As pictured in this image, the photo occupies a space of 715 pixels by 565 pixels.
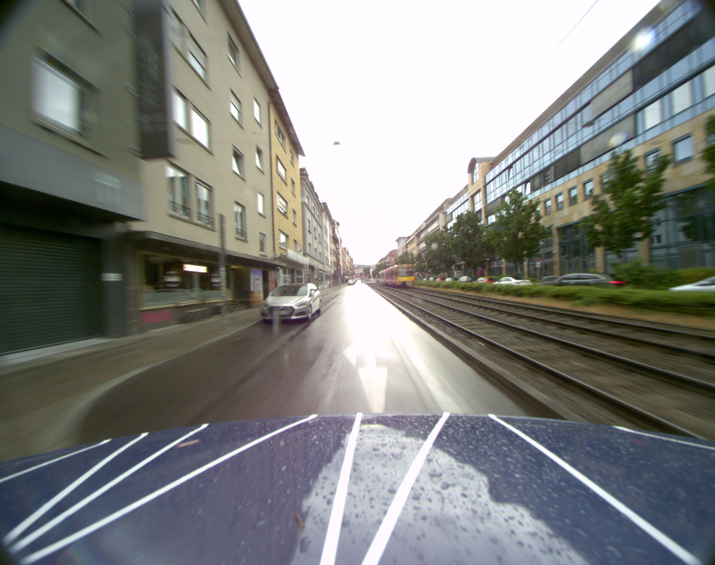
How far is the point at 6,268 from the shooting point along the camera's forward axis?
17.0 feet

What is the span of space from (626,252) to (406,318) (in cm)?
2106

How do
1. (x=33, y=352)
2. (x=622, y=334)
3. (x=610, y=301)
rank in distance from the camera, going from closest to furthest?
(x=33, y=352), (x=622, y=334), (x=610, y=301)

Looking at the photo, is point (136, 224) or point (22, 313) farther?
point (136, 224)

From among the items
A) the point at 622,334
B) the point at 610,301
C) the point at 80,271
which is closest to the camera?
the point at 80,271

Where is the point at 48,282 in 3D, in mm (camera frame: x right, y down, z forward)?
(-6942, -10, 5845)

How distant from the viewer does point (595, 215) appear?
18.4 metres

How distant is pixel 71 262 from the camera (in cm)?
632

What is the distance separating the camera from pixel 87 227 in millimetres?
6418

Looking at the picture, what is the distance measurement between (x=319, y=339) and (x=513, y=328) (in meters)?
6.36

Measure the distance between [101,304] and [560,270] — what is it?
1327 inches

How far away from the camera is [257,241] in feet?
51.9

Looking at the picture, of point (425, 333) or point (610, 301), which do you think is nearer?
point (425, 333)

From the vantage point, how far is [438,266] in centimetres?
5774

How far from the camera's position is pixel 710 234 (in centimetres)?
1490

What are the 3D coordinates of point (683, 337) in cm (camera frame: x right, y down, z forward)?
(823, 139, 640)

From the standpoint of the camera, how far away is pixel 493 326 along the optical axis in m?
8.75

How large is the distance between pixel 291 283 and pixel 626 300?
20.5m

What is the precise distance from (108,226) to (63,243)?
99 cm

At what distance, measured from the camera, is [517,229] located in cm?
2565

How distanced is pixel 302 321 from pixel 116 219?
579 cm

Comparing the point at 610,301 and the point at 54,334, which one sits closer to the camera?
the point at 54,334

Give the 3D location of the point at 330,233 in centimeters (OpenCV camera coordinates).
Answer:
(-553, -1010, 5369)
